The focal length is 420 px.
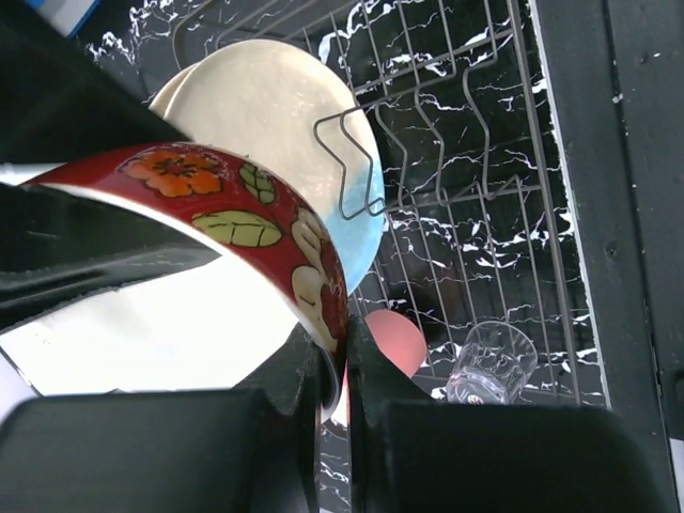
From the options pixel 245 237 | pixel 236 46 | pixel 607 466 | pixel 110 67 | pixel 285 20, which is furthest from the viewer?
pixel 110 67

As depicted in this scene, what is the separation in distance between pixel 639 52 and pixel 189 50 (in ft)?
1.432

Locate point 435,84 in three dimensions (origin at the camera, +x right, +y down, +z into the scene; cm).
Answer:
(7.5, -14.3, 33.8)

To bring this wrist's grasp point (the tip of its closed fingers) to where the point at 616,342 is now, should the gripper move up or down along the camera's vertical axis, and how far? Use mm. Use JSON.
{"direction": "down", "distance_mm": 49}

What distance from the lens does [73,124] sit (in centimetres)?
11.9

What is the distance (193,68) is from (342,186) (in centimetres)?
14.3

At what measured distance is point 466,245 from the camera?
0.384m

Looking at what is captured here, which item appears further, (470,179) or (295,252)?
(470,179)

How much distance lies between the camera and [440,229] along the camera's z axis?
0.392 m

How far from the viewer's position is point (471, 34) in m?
0.307

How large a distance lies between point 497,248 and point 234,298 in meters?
0.272

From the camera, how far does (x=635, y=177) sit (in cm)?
28.7

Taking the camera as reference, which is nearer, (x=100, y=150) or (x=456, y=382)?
(x=100, y=150)

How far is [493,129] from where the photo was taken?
328 millimetres

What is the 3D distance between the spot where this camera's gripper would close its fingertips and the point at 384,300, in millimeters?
329

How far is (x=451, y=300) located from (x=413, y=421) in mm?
392

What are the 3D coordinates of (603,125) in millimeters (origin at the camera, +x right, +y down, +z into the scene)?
(180, -93, 286)

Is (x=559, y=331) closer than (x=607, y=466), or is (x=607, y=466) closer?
(x=607, y=466)

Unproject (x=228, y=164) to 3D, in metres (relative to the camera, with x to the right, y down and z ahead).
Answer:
(-0.031, -0.026, 0.111)

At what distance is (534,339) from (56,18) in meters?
0.709

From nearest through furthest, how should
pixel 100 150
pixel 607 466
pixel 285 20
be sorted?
1. pixel 607 466
2. pixel 100 150
3. pixel 285 20

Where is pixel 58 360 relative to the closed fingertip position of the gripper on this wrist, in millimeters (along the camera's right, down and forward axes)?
(-107, 19, 8)

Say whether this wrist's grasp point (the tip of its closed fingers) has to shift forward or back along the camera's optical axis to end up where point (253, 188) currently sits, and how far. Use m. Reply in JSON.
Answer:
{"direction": "back", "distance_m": 0.041}

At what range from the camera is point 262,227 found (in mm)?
101

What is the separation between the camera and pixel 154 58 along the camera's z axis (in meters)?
0.514

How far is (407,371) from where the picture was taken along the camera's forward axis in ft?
0.281

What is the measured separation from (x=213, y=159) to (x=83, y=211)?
1.30 inches
